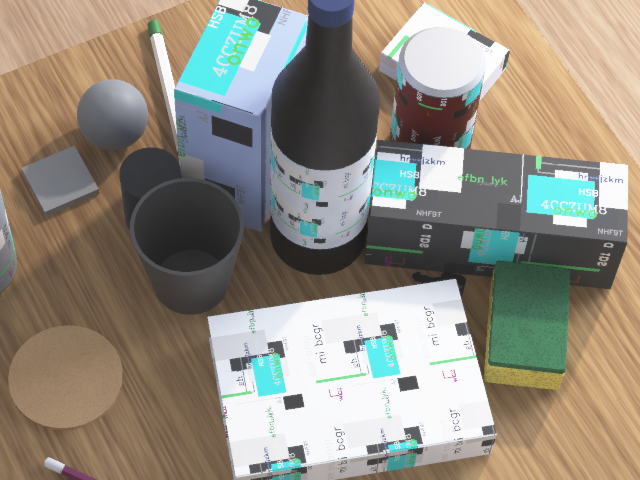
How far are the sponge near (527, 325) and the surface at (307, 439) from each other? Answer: Looks like 0.6 feet.
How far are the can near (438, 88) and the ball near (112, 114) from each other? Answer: Looks like 0.9 feet.
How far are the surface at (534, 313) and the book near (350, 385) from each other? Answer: Looks like 0.5 feet.
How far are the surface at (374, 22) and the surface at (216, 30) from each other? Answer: Looks like 0.8 feet.
